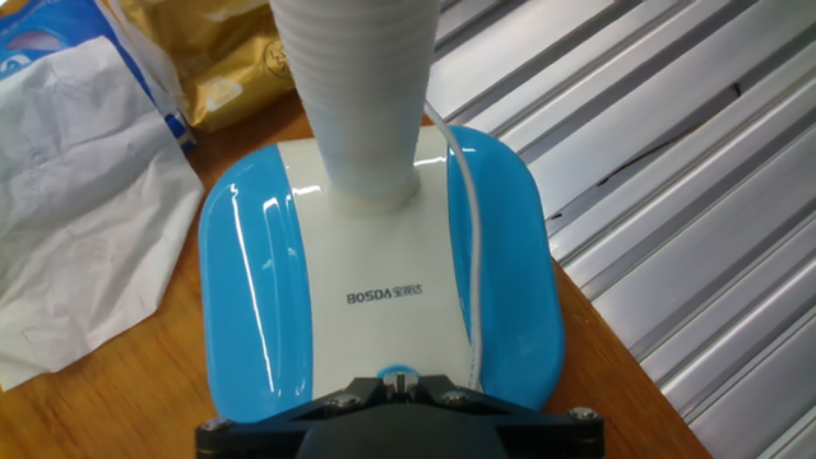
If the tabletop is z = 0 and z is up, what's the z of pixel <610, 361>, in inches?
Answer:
0.0 inches
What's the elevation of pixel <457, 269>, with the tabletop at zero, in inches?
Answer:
1.4 inches
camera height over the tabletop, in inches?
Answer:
11.9 inches
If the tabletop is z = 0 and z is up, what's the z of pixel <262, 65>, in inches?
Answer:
1.0 inches
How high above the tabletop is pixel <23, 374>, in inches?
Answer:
0.0 inches
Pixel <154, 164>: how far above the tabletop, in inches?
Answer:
0.8 inches
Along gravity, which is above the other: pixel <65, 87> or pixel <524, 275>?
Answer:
pixel <65, 87>
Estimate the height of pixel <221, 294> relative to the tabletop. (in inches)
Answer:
1.0 inches
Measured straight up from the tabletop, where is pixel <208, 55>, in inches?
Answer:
1.0 inches
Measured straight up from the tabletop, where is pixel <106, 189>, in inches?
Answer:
0.9 inches
